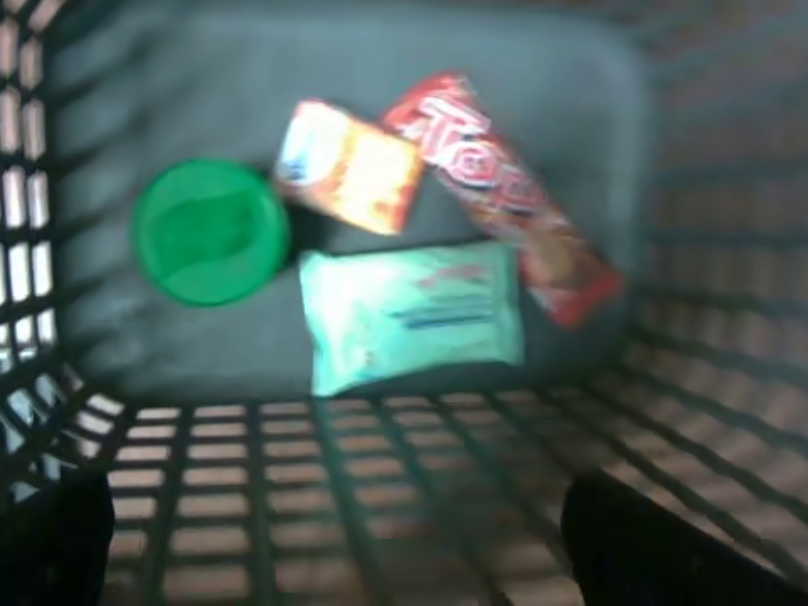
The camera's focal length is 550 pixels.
Question: Starting a slow upward pan at the bottom of the picture, which would a viewer see before the other: the red snack packet at column 507, row 194 or the teal wipes pack?
(1) the teal wipes pack
(2) the red snack packet
Answer: (1)

Question: Measuring how far the teal wipes pack is from the green round lid, with the tape's end hooked on the teal wipes pack, which way does the tape run across the photo: right or left?
(1) right
(2) left
Answer: (2)

Question: If this photo were turned upside down, would the green round lid show up to the right or left of the red snack packet at column 507, row 194?
(1) right
(2) left
Answer: (1)

Question: Which side of the orange packet at column 350, row 164 needs a block so the red snack packet at column 507, row 194 can't slide sideways into it, right or left, from the camera's view?
(1) left
(2) right
Answer: (2)

Question: If you pan a magnifier upward starting at the photo's bottom edge, which of the orange packet at column 350, row 164 or the teal wipes pack does it pass over first?
(1) the teal wipes pack
(2) the orange packet
Answer: (1)

